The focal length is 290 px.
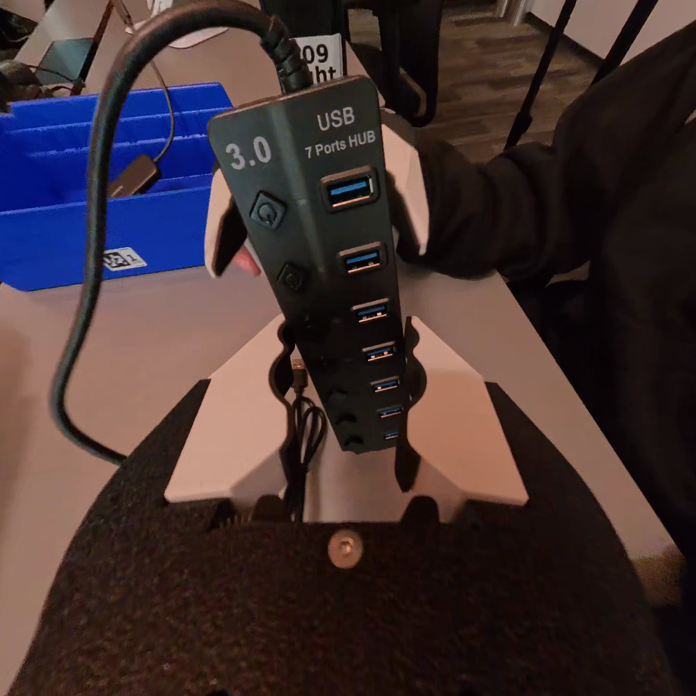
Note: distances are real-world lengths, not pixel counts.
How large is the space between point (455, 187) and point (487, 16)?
409.7 centimetres

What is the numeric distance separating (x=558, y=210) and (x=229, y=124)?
34.5cm

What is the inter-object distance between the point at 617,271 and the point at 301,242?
1.027 feet

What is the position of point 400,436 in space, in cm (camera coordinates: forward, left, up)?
(7.9, -1.4, -2.4)

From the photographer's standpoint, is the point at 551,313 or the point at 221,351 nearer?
the point at 221,351

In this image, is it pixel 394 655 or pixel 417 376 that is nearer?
pixel 394 655

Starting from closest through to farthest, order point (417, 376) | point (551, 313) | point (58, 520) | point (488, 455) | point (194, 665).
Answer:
point (194, 665) → point (488, 455) → point (417, 376) → point (58, 520) → point (551, 313)

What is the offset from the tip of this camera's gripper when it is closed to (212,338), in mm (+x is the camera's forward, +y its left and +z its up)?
(159, 144, -4)

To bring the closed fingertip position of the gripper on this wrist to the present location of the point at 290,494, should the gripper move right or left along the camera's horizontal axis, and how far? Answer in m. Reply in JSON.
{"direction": "left", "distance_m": 0.047}

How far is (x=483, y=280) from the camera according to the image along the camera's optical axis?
0.344 meters

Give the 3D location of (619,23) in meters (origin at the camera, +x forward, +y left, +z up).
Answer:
(2.003, -1.864, 2.227)

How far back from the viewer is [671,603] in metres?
0.206

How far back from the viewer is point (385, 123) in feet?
0.529

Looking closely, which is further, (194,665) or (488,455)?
(488,455)

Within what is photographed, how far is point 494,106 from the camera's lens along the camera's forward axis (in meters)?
1.995

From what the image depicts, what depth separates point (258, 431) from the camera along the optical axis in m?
0.076

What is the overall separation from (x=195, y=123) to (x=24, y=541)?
482 millimetres

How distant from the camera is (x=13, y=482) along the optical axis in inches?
9.76

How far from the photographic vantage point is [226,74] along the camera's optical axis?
2.031 feet

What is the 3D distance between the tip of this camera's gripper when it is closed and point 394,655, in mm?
126

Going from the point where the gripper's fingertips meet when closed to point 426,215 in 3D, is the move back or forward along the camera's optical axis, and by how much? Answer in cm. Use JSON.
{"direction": "back", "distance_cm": 3.9}

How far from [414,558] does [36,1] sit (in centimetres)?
452.3

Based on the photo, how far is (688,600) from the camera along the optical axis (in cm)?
20.1

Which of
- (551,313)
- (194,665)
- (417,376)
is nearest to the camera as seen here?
(194,665)

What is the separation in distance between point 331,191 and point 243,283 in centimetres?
28.7

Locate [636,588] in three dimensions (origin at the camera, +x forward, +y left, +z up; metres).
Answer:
(0.049, -0.048, -0.040)

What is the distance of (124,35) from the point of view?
72.9 centimetres
